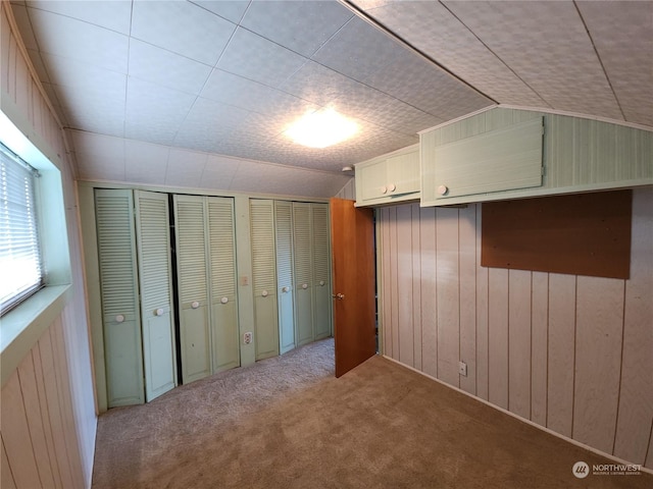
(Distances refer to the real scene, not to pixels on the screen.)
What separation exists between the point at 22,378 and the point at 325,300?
10.2ft

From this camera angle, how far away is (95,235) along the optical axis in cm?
215

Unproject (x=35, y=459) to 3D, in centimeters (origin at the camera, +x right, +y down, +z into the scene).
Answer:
(-89, 66, 80)

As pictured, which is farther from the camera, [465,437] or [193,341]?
[193,341]

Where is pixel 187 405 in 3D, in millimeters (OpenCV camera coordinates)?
(-1198, 1391, 2266)

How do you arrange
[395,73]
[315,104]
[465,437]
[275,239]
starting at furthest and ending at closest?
[275,239], [465,437], [315,104], [395,73]

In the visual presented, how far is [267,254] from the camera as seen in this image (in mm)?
3145

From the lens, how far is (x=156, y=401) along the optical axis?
2.34 meters

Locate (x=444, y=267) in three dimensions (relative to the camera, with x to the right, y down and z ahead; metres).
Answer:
(1.07, 0.21, 2.39)

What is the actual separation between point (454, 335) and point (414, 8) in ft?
7.71

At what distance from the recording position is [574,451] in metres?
1.67

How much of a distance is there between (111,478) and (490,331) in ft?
9.11

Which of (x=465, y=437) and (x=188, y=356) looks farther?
(x=188, y=356)

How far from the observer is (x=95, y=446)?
1.84 metres

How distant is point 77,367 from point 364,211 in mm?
2500

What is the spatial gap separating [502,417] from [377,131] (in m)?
2.33

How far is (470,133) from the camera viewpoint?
5.45ft

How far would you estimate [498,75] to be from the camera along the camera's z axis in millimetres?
1148

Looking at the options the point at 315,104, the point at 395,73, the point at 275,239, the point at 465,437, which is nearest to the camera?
the point at 395,73

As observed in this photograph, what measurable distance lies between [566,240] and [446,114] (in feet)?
3.79

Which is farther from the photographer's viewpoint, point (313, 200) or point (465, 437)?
point (313, 200)

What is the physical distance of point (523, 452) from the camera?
1.68 m

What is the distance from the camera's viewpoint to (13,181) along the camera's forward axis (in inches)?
40.7
